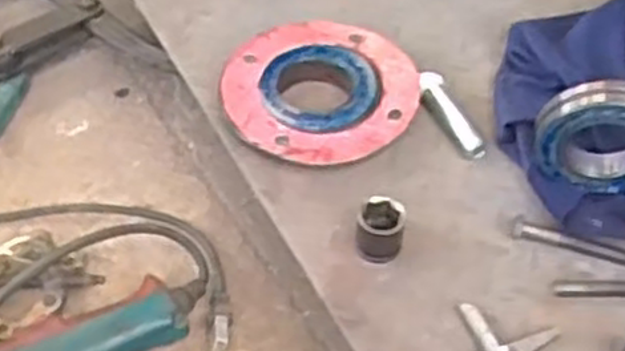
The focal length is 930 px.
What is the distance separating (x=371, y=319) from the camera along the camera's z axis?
0.64 m

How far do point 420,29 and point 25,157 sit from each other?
383 millimetres

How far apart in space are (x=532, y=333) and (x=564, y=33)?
0.28 m

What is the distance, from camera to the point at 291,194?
0.71 m

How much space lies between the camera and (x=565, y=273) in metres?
0.67

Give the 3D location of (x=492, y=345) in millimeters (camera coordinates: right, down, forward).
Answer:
(120, 113, 620)

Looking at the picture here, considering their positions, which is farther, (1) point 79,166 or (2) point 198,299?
(1) point 79,166

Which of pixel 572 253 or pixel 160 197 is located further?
pixel 160 197

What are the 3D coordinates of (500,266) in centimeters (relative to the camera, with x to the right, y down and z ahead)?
(13.5, 6.6, 67.0)

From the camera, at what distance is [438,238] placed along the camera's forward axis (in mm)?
685

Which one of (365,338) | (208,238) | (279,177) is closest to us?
(365,338)

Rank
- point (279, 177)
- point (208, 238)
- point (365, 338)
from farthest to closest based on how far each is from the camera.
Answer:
1. point (208, 238)
2. point (279, 177)
3. point (365, 338)

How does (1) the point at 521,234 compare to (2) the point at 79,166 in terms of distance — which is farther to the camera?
(2) the point at 79,166

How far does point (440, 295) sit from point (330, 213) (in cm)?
10.4

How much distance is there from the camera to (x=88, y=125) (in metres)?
0.89

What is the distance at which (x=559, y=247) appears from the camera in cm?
68.0

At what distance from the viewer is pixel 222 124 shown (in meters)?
0.74

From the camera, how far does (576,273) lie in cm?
66.7

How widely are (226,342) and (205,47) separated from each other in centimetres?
26.2

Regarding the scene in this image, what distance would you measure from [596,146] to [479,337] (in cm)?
19.4

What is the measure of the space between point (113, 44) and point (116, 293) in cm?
27.2

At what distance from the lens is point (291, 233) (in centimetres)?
68.8

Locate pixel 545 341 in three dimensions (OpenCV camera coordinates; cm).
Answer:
(15.7, 11.1, 62.7)
